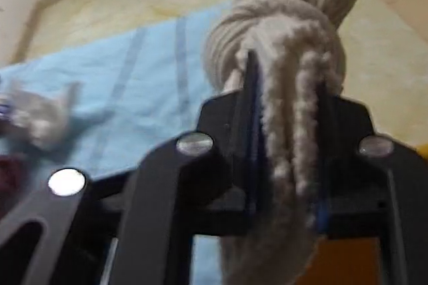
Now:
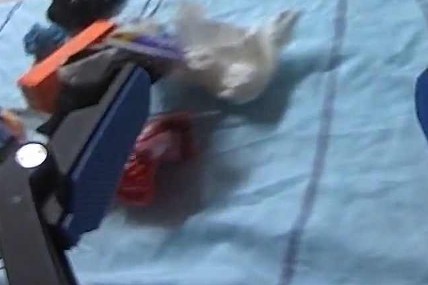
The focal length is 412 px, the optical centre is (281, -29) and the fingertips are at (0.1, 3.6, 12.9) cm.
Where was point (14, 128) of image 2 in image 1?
out of view
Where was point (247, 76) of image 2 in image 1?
[44, 130]
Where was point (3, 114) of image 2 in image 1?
out of view
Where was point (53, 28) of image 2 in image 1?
out of view
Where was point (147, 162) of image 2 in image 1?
out of view
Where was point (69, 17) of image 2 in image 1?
out of view
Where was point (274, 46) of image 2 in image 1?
[66, 108]
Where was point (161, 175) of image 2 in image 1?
[0, 201]
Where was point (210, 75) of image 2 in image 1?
[27, 130]
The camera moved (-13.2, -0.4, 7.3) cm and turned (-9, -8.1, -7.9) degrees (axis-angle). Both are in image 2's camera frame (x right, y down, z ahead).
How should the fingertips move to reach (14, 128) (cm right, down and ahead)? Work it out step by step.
In image 1: out of view, so can't triangulate
Estimated depth ≈ 21.5 cm
Right of the camera ≈ -17.7 cm
Down from the camera ≈ 10.4 cm
Offset = (right, down, depth) - fingertips = (-17.7, 10.4, 21.5) - (0.1, 3.6, 12.9) = (-17.8, 6.8, 8.6) cm
Would closing now pinch that exact spot? no
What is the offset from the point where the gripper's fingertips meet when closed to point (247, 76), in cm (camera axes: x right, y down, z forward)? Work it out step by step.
In image 1: (44, 130)
Lens distortion: too large to triangulate
Estimated depth ≈ 21.9 cm
Right of the camera ≈ -1.9 cm
Down from the camera ≈ 5.7 cm
Offset = (right, down, depth) - fingertips = (-1.9, 5.7, 21.9) - (0.1, 3.6, 12.9) = (-2.0, 2.1, 9.0) cm
Would closing now pinch that exact spot? no
